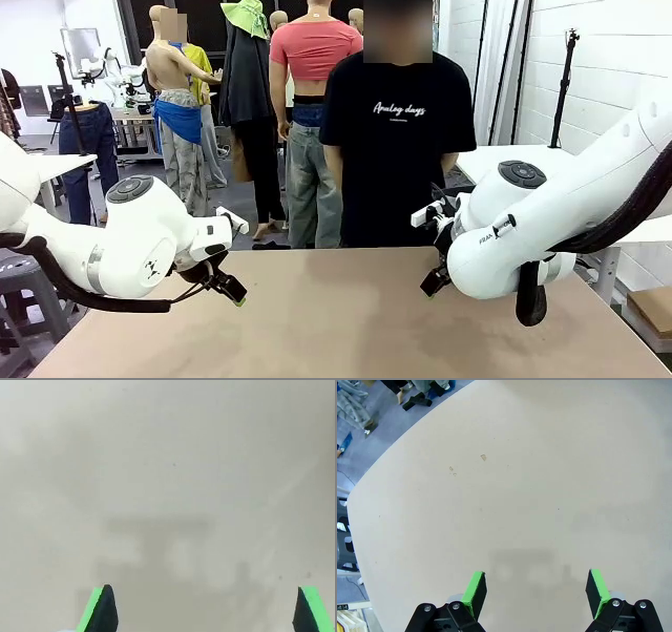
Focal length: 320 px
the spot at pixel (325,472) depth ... 25.8 cm
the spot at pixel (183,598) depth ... 24.0 cm
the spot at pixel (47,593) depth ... 23.4 cm
